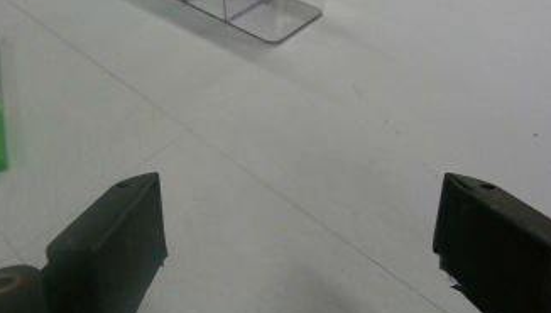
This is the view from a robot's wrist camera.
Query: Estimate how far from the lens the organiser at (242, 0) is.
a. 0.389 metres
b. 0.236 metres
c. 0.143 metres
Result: b.
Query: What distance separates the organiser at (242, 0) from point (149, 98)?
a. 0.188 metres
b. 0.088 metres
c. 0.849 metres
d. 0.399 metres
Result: b.
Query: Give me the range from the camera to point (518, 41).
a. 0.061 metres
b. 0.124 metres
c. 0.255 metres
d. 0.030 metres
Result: c.
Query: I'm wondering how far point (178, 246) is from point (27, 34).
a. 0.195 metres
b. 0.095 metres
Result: a.
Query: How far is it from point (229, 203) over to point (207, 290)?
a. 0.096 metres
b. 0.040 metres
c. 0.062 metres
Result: b.
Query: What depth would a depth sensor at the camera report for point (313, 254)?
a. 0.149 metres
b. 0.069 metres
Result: a.
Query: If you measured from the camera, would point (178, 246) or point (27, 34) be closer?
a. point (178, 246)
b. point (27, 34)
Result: a.
